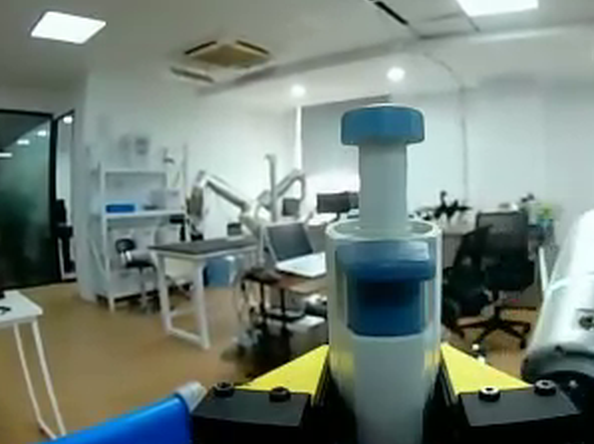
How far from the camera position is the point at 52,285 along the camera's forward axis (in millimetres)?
5100

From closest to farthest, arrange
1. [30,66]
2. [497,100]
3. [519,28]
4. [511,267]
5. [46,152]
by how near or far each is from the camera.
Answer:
[511,267]
[519,28]
[30,66]
[497,100]
[46,152]

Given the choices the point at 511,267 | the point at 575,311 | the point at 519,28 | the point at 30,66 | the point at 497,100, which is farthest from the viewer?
the point at 497,100

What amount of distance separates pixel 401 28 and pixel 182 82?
306.7cm

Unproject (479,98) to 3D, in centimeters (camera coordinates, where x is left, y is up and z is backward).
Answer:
(-229.1, 157.7, -486.8)

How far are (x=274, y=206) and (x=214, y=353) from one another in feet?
4.056

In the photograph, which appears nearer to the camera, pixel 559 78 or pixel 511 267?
pixel 511 267

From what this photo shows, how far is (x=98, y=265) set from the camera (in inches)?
171.42

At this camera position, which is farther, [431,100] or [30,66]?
[431,100]

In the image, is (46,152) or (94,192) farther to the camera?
(46,152)

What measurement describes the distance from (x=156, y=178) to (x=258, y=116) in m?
2.008

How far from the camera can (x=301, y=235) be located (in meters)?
2.547

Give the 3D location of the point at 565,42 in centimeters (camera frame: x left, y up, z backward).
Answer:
(-244.9, 168.1, -311.3)

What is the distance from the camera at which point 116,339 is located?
3.273 meters

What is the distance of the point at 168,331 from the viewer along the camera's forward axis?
11.267 feet

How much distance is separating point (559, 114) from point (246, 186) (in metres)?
4.333

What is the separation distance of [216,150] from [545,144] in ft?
14.109

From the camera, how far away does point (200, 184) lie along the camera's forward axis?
112.40 inches

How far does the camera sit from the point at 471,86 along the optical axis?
4.918 meters

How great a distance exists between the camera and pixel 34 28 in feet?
9.525

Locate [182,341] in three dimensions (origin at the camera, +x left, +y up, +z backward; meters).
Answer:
(0.956, -0.968, -3.281)

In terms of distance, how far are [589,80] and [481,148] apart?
5.441ft

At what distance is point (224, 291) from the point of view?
496.3 cm
